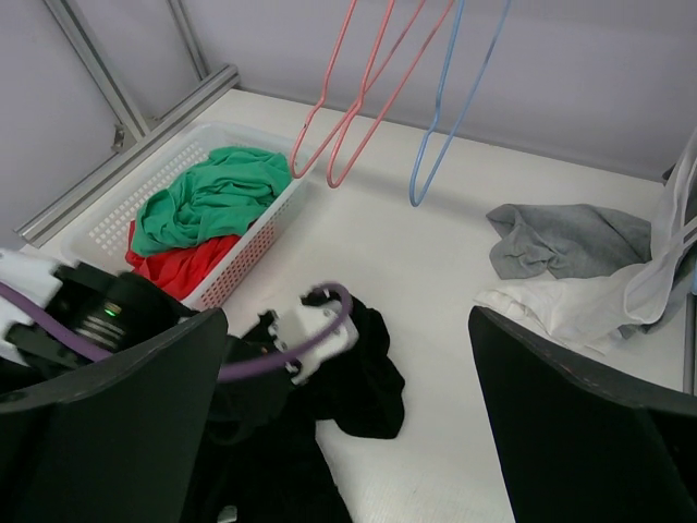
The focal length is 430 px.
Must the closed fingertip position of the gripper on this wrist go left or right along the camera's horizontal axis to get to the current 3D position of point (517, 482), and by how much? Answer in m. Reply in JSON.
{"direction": "right", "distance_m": 0.045}

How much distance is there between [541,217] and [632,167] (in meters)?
0.23

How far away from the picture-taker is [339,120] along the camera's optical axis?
0.91 m

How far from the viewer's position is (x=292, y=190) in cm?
64.1

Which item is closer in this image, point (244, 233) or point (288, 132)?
point (244, 233)

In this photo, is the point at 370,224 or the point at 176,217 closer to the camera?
the point at 176,217

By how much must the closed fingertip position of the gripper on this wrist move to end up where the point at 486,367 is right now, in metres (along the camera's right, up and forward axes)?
(0.045, -0.015, -0.013)

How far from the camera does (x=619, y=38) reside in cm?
61.2

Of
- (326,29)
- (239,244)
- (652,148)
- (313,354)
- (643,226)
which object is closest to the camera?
(313,354)

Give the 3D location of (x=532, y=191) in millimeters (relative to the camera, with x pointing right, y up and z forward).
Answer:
(313, 130, 725)

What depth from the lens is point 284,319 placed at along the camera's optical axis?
1.269 ft

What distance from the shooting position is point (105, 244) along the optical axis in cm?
68.0

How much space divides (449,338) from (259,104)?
2.327 ft

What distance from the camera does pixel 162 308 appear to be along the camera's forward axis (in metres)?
0.31

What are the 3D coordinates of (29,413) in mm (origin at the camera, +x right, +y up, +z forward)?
(-47, -21, 61)

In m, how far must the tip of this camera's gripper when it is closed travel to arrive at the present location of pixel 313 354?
0.23

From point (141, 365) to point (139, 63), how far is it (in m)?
1.04

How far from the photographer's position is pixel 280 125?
91.9 centimetres

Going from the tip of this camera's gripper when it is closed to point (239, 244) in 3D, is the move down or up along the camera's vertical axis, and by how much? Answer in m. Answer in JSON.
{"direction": "up", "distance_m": 0.048}

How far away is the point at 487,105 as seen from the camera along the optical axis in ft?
2.58

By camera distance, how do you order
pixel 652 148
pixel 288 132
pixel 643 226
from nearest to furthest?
1. pixel 643 226
2. pixel 652 148
3. pixel 288 132

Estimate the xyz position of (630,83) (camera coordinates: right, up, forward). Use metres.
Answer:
(0.432, 0.283, 0.648)

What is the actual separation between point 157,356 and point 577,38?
76.0 centimetres

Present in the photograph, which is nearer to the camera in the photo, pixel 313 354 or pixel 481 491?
pixel 313 354

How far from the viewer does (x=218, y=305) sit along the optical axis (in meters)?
0.63

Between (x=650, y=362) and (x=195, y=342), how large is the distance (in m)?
0.59

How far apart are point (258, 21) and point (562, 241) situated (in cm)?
75.0
